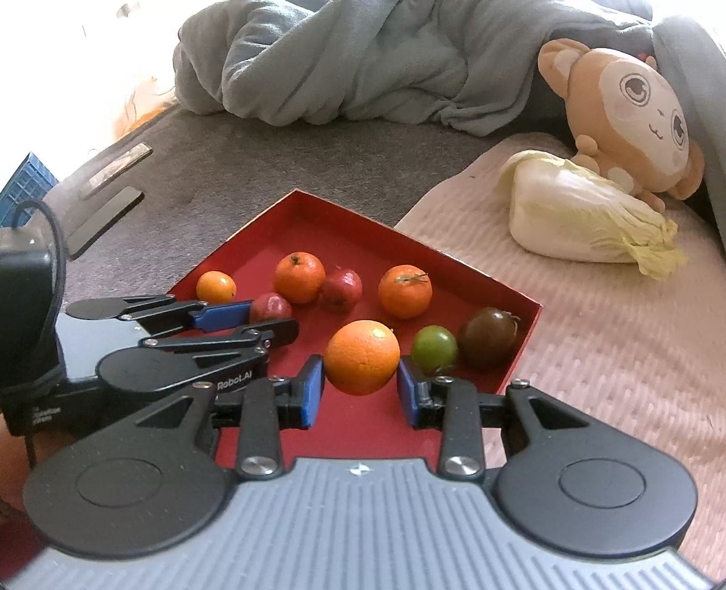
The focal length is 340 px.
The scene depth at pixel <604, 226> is 226mm.
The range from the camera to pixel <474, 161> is 368mm.
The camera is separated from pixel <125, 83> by 1105mm.
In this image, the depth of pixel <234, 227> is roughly 341mm.
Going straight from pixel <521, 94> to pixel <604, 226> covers 227mm.
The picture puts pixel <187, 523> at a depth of 39mm.
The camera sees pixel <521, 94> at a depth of 343mm.
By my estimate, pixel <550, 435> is 62mm from the camera.
